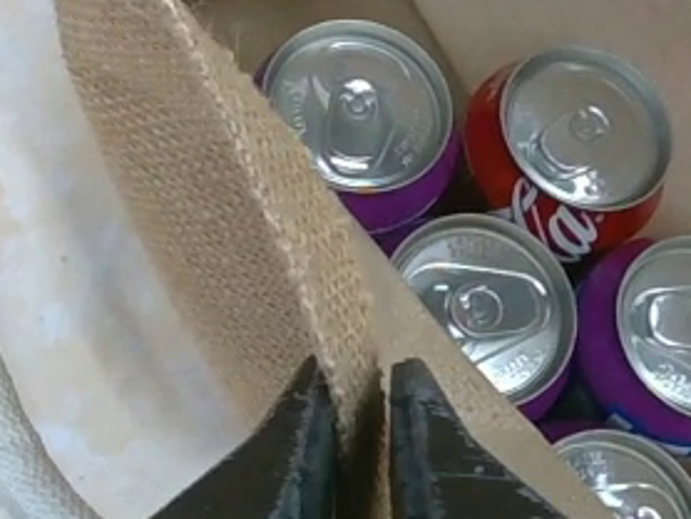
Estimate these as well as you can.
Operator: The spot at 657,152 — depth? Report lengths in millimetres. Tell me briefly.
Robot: The depth of the spot at 657,152 is 281 mm.
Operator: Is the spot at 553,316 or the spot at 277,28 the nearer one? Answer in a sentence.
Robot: Between the spot at 553,316 and the spot at 277,28, the lens is nearest to the spot at 553,316.
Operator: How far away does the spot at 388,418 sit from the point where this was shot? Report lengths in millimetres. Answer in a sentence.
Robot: The camera's distance to the spot at 388,418 comes out to 129 mm.
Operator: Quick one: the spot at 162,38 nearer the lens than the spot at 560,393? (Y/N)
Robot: Y
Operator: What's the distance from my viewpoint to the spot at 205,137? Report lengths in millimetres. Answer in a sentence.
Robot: From the viewpoint of this photo, the spot at 205,137 is 147 mm away.
